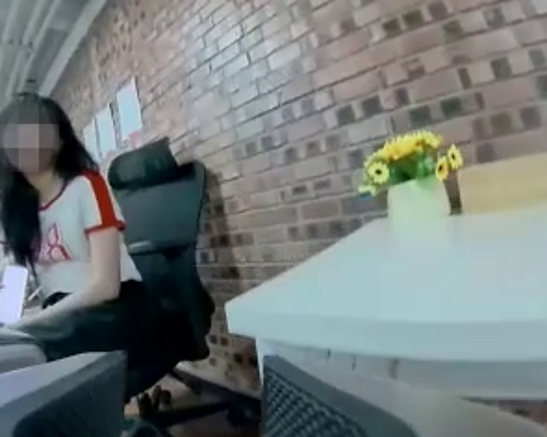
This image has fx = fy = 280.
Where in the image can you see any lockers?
Not visible

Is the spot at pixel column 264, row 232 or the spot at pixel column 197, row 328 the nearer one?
The spot at pixel column 197, row 328

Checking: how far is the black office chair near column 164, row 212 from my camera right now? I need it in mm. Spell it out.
Eight hundred seventy-eight millimetres

